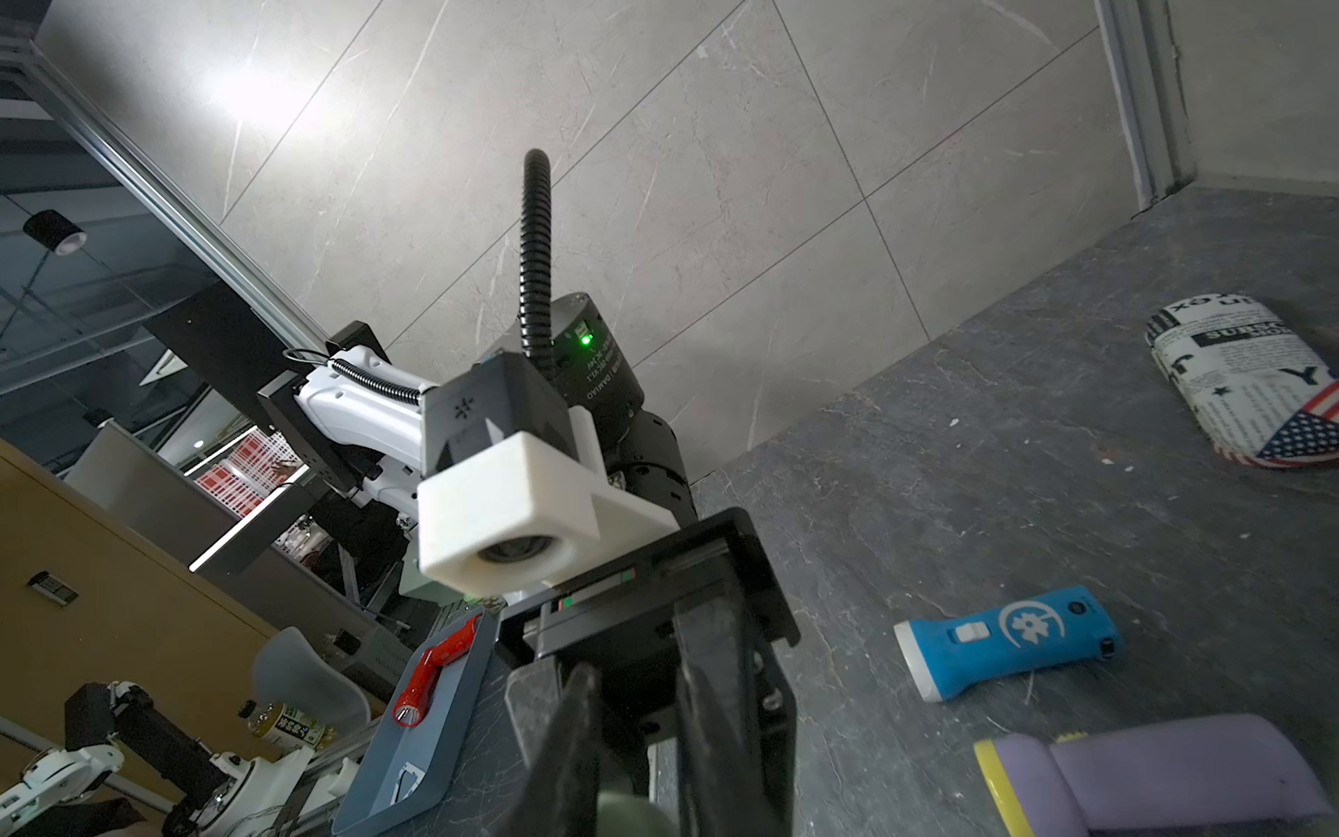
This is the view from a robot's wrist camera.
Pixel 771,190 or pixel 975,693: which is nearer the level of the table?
pixel 975,693
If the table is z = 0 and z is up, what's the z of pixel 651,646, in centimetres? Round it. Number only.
26
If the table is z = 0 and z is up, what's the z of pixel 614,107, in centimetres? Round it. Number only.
44
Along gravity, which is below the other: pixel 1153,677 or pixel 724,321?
pixel 1153,677
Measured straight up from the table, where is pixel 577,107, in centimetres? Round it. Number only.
46
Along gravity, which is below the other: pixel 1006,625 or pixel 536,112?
pixel 1006,625
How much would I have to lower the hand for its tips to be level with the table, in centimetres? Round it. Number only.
30
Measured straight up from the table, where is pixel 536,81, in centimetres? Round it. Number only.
51
